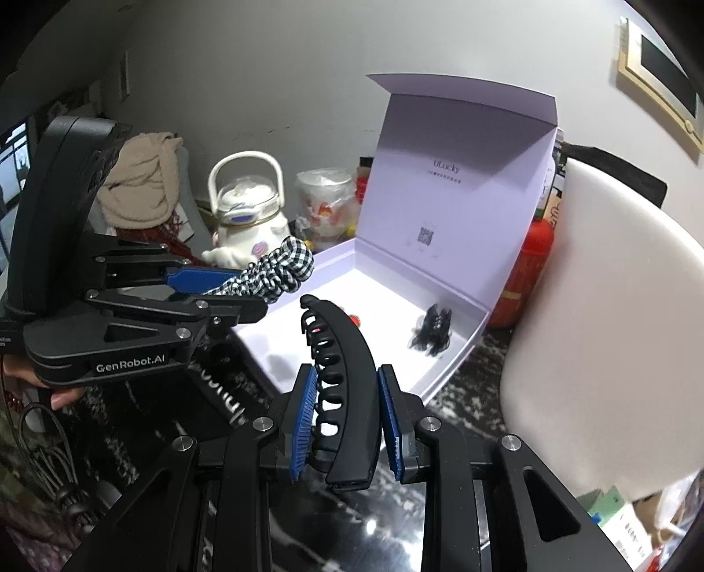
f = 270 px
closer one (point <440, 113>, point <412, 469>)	point <412, 469>
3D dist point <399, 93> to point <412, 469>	39.3 cm
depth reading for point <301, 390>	9.5 cm
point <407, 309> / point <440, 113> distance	26.1 cm
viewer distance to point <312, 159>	61.7 cm
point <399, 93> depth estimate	27.9 cm
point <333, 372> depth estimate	11.7 cm
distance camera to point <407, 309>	35.9 cm
